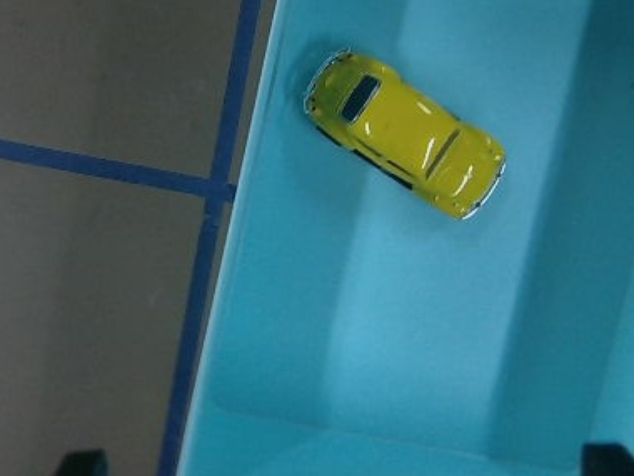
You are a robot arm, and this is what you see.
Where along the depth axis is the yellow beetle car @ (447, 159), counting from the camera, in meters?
0.384 m.
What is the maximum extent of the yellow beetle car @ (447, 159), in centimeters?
It comes to about 10.8 cm.
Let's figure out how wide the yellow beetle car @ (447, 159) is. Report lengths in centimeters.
It measures about 4.1 cm.
